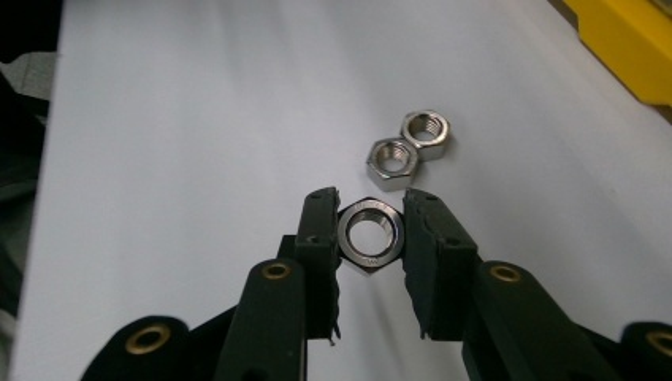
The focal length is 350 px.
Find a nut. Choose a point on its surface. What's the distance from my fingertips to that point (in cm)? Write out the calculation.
Where the fingertips would meet: at (363, 210), depth ≈ 11.2 cm
Nut: at (425, 126), depth ≈ 15.9 cm
Ahead = object depth − fingertip depth = 15.9 − 11.2 = 4.7 cm
Right of the fingertips ≈ 3.2 cm
Down from the fingertips ≈ -3.6 cm
Distance = √(ahead² + right² + down²) = √(4.7² + 3.2² + (-3.6)²) = 6.7 cm
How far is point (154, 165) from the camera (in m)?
0.18
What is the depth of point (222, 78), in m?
0.20
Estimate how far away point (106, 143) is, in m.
0.19
